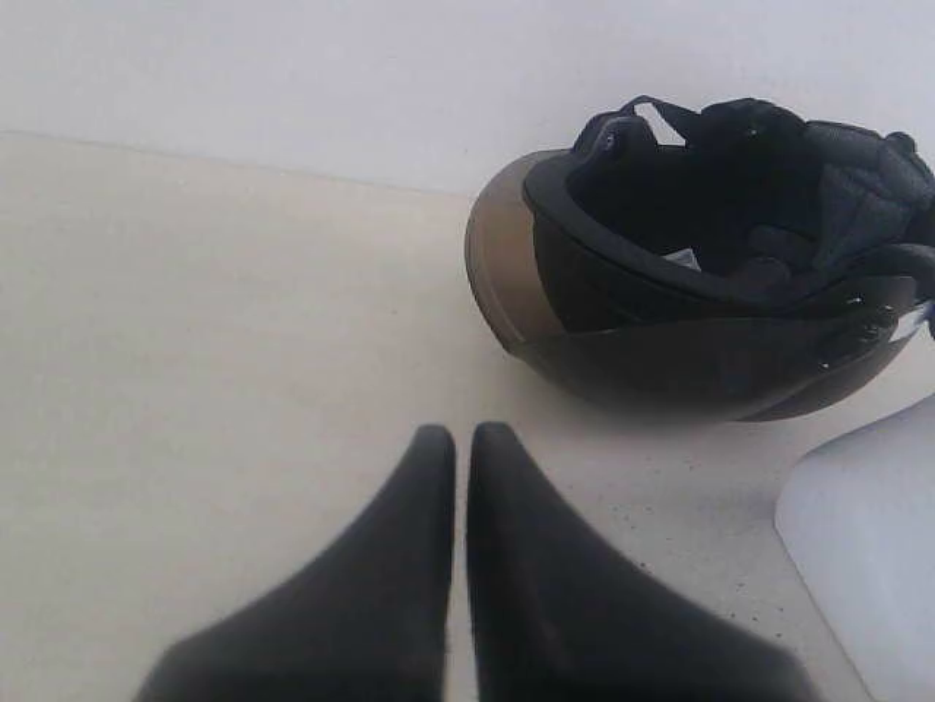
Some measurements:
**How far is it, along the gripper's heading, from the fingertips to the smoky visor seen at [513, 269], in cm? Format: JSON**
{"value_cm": 24.9}

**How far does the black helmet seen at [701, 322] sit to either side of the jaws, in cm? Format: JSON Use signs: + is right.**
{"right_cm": 9.9}

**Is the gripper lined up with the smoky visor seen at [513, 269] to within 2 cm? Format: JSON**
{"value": false}

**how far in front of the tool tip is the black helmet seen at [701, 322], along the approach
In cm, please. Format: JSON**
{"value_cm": 18.4}

